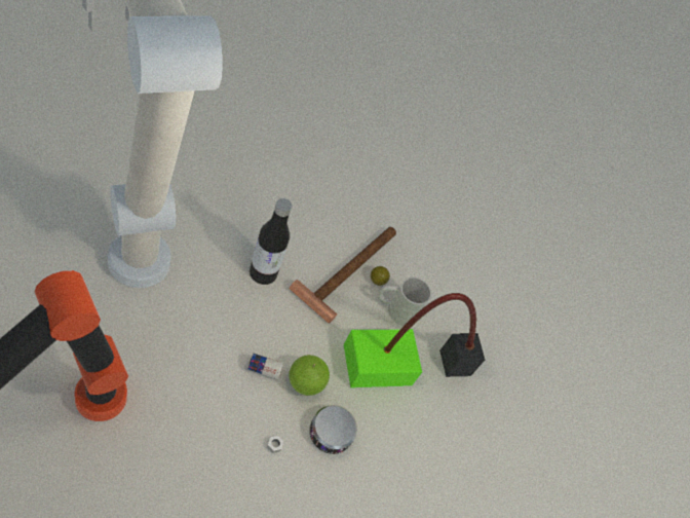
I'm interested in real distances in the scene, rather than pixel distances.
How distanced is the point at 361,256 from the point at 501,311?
0.339 m

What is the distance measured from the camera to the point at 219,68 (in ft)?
3.057

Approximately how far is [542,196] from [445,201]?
28.1cm

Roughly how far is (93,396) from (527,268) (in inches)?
39.71

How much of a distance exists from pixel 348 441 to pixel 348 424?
32 millimetres

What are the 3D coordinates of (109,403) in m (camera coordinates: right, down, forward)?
(-0.406, 0.249, 1.295)

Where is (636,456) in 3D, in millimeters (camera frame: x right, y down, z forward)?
(601, 408, 1546)

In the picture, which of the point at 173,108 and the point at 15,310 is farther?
the point at 15,310

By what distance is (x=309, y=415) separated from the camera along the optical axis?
1.414 m

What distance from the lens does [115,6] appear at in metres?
1.912

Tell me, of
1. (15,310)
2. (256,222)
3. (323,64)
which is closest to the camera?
(15,310)

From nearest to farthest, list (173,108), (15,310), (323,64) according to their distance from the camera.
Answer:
(173,108) < (15,310) < (323,64)

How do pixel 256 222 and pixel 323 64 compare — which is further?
pixel 323 64

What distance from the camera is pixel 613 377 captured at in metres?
1.647

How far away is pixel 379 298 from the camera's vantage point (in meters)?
1.570

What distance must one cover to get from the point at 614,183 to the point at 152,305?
1269mm

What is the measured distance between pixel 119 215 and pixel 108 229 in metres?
0.247

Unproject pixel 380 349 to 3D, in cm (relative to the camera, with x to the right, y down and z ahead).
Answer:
(6.9, 17.7, 145.7)

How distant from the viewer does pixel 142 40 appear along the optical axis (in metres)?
0.887

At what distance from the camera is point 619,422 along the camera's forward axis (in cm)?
158.3

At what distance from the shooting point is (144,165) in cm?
115.0

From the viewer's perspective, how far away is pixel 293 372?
4.588 ft
